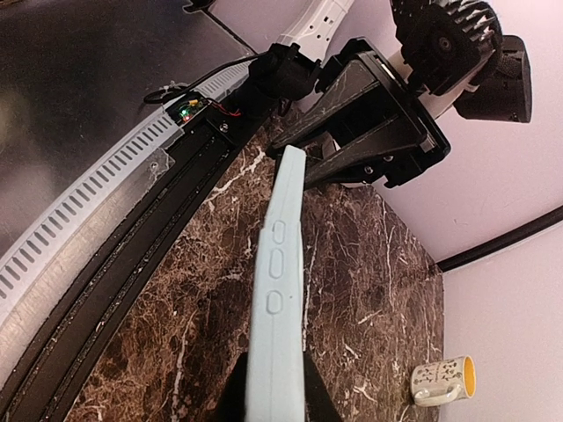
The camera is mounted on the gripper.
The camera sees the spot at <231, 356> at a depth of 12.1 in.
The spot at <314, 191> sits 21.3 in from the camera.
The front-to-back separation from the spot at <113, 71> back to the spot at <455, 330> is 13.4 in.
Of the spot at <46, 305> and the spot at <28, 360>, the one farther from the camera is the spot at <46, 305>.
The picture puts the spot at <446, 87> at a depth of 5.0 in.
